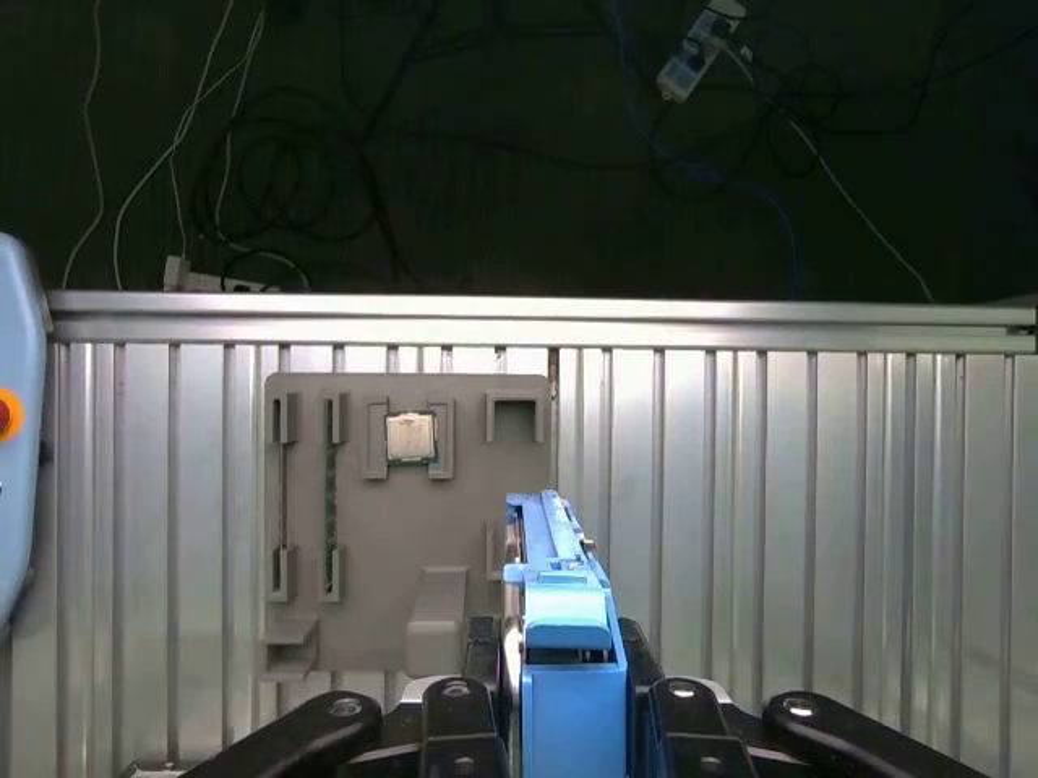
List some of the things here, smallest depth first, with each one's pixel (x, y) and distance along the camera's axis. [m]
- silver computer chip: [411, 436], 0.453 m
- white power strip: [177, 274], 1.239 m
- white power strip: [707, 36], 1.298 m

